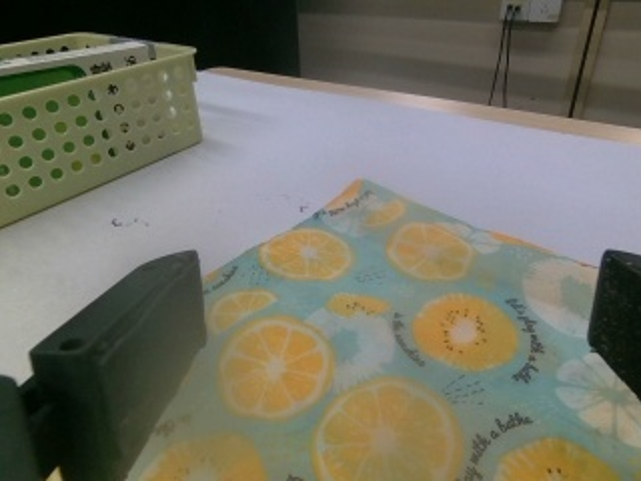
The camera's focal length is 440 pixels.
Query: For my depth test, please say which of the spot at pixel (285, 61) and the spot at pixel (297, 191) is the farther object.
Result: spot at pixel (285, 61)
Query: Which of the spot at pixel (33, 107) and the spot at pixel (321, 417) is at the greater distance from the camera?
Result: spot at pixel (33, 107)
Query: Along the viewing direction, how far away is the spot at pixel (21, 137)? [cm] Just the number.
Result: 30.9
Query: Guess how far the spot at pixel (487, 249) is from the lens. [cm] Just the number.
Result: 24.1
Query: Taking depth into account, what's the distance between the spot at pixel (487, 249) and the spot at pixel (21, 137)? [cm] Just the number.
Result: 31.3
Query: How far does the camera sit from the spot at pixel (333, 445)? [cm] Just the number.
Result: 15.9
